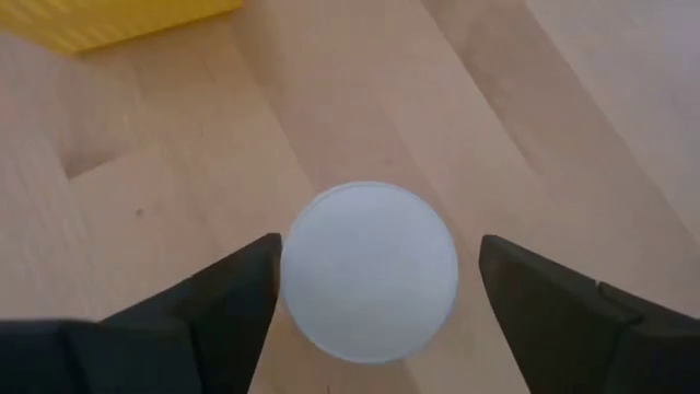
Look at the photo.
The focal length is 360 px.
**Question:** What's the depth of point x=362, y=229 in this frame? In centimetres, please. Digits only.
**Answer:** 9.6

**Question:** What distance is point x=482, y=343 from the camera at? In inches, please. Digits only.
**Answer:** 5.8

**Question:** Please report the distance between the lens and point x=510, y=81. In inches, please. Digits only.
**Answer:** 6.9

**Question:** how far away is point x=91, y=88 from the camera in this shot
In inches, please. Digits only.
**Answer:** 6.6

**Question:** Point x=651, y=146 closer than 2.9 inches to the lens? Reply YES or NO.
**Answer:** NO

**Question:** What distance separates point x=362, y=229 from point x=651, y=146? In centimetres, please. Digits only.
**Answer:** 16.3

